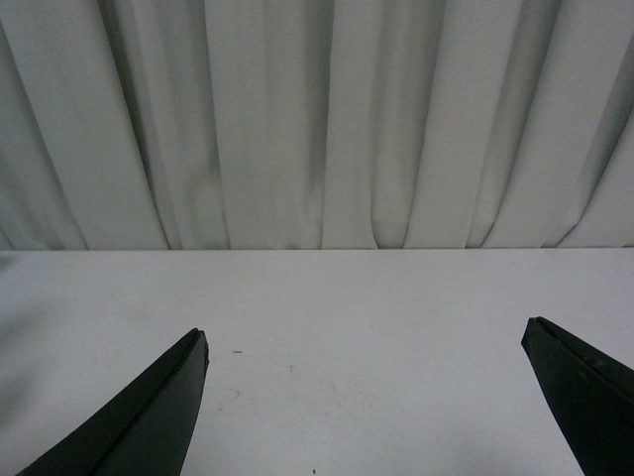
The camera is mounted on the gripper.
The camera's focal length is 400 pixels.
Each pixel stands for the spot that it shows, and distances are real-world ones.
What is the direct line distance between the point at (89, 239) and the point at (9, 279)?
0.116 meters
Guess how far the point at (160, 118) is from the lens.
0.479 meters
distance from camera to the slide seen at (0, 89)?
I don't see the slide anywhere in the frame.
